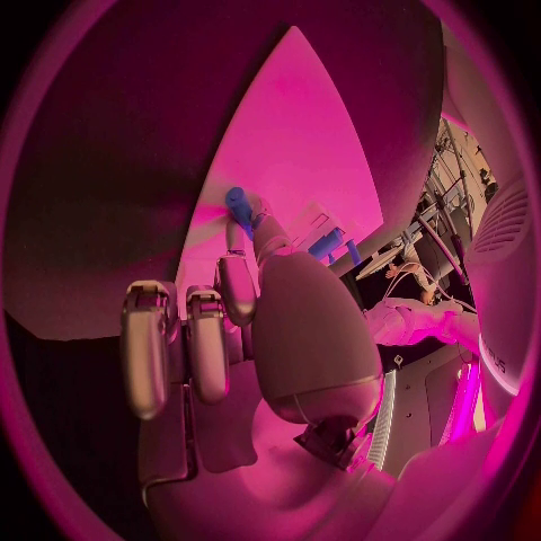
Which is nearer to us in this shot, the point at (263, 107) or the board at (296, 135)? The point at (263, 107).
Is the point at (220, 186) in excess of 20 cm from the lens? No.
